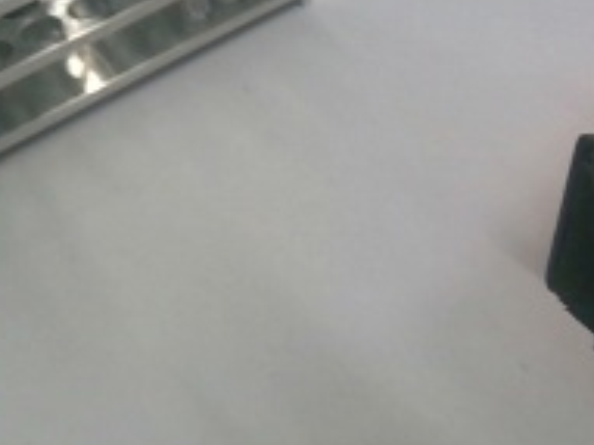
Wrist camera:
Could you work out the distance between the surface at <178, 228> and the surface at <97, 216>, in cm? 3 cm
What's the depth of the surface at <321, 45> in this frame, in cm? Estimated at 32 cm.
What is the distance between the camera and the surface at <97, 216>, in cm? Somewhere near 26 cm.
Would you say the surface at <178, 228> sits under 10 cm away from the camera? no
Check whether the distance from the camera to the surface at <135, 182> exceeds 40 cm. no
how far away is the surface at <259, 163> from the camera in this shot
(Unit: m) 0.27 m, roughly.
